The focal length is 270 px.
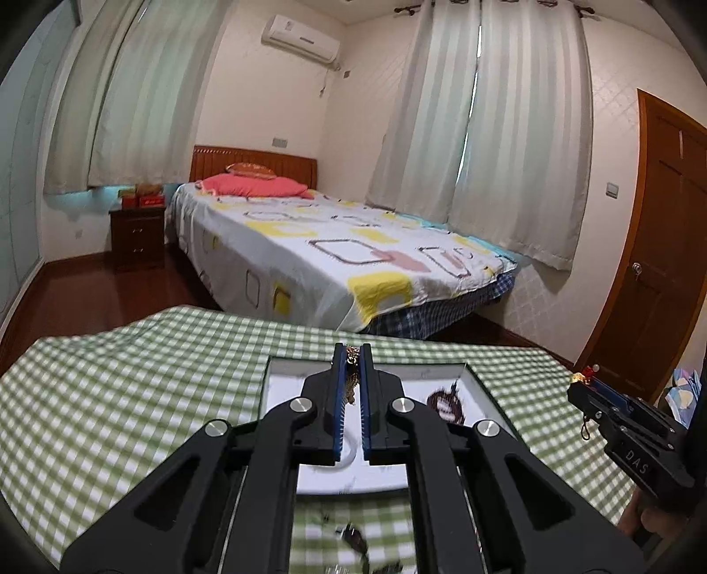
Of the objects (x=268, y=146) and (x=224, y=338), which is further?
(x=268, y=146)

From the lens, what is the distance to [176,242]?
202.6 centimetres

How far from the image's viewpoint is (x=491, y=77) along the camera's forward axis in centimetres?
132.9

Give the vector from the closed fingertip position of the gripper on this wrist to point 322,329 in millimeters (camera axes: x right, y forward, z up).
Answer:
(-65, 436, -58)

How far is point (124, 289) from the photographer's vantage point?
132.7 cm

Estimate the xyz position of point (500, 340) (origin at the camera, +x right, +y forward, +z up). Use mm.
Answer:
(1008, 1655, -376)

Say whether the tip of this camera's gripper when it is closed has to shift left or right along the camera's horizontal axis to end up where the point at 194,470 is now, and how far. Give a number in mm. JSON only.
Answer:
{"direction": "left", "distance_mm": 43}

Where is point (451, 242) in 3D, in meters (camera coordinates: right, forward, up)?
(0.558, 1.477, 0.248)

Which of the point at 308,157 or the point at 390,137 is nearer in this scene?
the point at 390,137

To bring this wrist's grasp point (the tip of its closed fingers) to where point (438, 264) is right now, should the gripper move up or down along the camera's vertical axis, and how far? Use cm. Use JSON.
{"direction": "up", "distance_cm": 11.6}

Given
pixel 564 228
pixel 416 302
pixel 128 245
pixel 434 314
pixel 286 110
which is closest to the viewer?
pixel 416 302

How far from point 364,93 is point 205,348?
9.097 ft

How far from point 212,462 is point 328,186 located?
292.5cm

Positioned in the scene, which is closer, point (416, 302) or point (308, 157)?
point (416, 302)

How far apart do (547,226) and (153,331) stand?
1.886 meters

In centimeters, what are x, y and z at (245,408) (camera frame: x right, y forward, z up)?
(-14.1, 31.0, -16.1)

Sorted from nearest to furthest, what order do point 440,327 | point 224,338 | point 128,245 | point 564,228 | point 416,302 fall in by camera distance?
1. point 224,338
2. point 416,302
3. point 440,327
4. point 564,228
5. point 128,245

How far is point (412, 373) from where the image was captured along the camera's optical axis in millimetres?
425

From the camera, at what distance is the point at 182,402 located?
28.2cm

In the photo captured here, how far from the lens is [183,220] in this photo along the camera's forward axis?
1561 millimetres

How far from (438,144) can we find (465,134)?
8.85 inches

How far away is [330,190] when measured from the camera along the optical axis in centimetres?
274.1

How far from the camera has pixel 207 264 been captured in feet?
3.936

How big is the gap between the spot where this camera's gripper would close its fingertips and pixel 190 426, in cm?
26.9

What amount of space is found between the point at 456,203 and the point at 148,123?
248.1 centimetres

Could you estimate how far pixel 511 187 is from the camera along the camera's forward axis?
143.5 cm

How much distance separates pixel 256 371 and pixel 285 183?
81.70 inches
